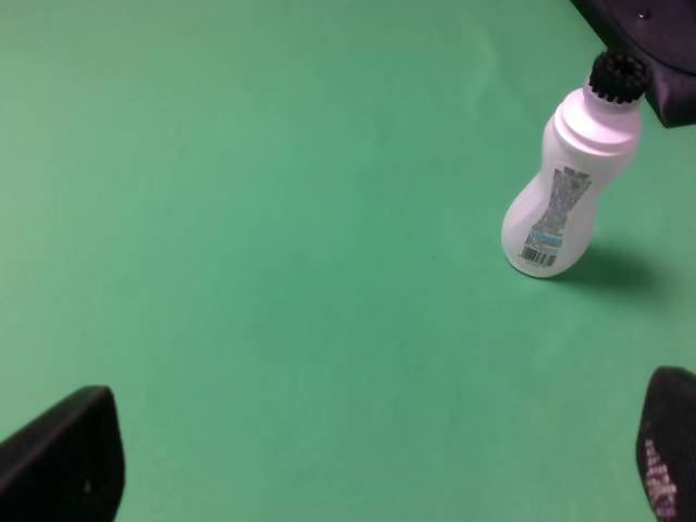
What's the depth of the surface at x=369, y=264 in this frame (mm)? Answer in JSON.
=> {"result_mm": 384}
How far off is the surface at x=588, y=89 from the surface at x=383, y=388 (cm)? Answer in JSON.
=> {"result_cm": 17.5}
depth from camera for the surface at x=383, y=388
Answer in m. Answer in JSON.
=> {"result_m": 0.348}
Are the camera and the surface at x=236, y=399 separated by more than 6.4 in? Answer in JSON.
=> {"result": true}
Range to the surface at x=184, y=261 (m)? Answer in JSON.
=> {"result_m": 0.383}
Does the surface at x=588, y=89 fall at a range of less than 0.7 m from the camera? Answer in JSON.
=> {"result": true}
